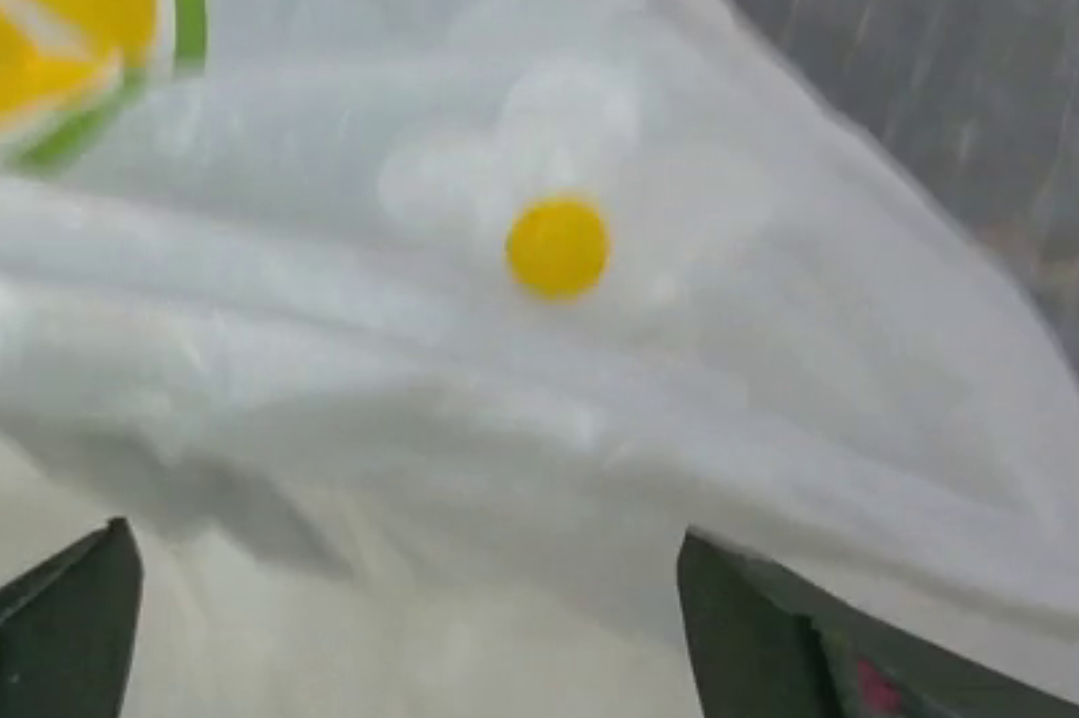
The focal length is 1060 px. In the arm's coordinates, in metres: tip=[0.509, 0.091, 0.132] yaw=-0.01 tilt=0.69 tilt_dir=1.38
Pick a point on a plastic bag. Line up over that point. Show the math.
Plastic bag: pixel (627, 222)
Where the gripper would land: (350, 428)
Gap right in the picture: about 0.068 m
Gap up in the picture: about 0.046 m
Picture right, in the arm's axes = (cos(yaw), sin(yaw)) = (cos(-0.01), sin(-0.01)) = (1.000, -0.010)
Picture up, in the arm's axes = (-sin(yaw), cos(yaw)) = (0.010, 1.000)
Move = gap right * picture right + gap up * picture up = 0.068 * (1.000, -0.010) + 0.046 * (0.010, 1.000) = (0.068, 0.045) m
Target = tip + move = (0.509, 0.091) + (0.068, 0.045) = (0.577, 0.136) m
Length of the move = sqrt(0.068^2 + 0.045^2) = 0.082 m
Lined up before the move (within 0.02 m)? 0.082 >= 0.02, so no
